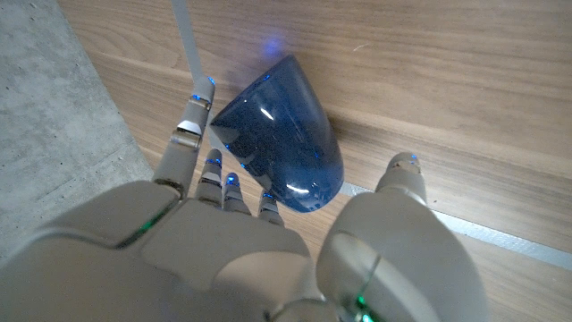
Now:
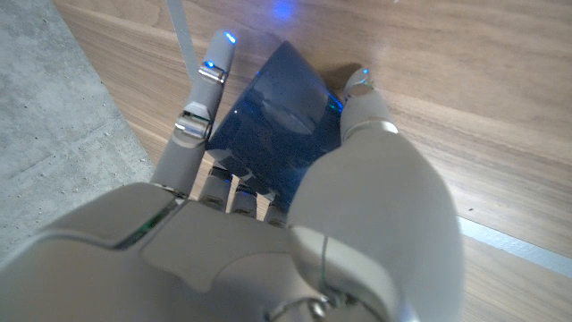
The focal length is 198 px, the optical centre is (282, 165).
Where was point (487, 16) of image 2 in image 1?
[414, 59]
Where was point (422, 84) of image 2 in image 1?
[380, 105]
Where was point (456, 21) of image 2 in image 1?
[395, 62]
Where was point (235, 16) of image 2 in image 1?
[239, 60]
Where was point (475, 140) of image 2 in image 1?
[425, 144]
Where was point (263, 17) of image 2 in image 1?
[260, 60]
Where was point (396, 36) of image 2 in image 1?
[357, 72]
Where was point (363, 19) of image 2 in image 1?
[333, 61]
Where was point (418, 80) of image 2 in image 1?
[377, 102]
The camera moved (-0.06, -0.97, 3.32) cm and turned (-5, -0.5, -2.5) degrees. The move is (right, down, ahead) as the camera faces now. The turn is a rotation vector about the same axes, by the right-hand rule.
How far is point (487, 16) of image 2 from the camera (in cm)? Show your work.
In image 1: (414, 59)
Lens distortion: small, but non-square pixels can throw off triangulation
Depth: about 8.5 cm
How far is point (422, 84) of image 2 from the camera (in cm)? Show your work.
In image 1: (380, 105)
Lens distortion: small, but non-square pixels can throw off triangulation
Depth: about 10.9 cm
